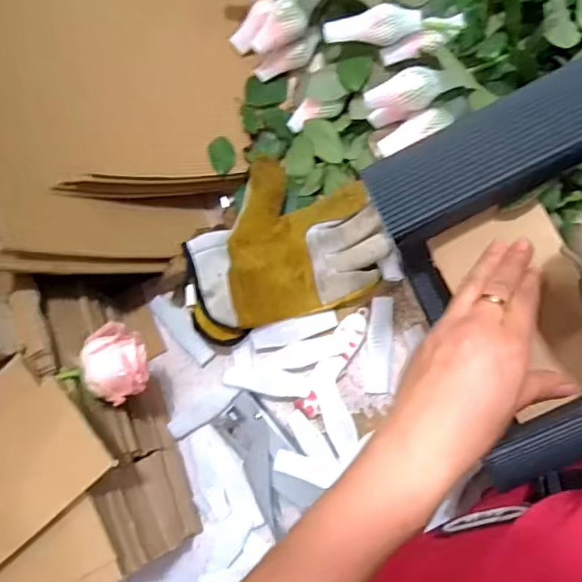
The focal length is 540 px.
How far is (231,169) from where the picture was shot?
54.8cm

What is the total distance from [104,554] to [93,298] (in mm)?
236

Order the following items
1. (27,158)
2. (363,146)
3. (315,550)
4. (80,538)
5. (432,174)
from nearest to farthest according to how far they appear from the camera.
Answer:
(315,550)
(432,174)
(80,538)
(27,158)
(363,146)

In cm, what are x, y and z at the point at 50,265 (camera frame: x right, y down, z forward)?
(-18.8, -1.9, 47.0)

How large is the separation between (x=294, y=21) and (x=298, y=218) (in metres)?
0.19

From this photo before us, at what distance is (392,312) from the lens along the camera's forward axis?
52.1 cm

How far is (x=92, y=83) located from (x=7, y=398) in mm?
318

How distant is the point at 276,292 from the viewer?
0.53 m

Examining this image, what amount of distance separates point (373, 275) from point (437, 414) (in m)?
0.24

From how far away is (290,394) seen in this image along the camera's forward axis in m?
0.54

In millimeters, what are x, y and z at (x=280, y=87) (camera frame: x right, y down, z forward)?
(-6, -213, 586)

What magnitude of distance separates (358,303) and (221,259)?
136mm

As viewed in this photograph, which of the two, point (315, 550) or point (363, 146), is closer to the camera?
point (315, 550)

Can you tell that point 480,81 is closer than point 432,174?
No

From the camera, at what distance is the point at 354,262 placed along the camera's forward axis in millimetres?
503

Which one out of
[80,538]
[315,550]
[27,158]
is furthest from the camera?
[27,158]

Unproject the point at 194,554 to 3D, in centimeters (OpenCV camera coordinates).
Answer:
(-9.4, 27.1, 56.3)

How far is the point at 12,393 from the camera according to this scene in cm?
42.8

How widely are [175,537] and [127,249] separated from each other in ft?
0.86

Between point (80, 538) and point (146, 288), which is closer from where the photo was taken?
point (80, 538)

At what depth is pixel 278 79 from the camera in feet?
1.92

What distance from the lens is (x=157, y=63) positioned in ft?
2.06

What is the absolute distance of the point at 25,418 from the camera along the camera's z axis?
426mm
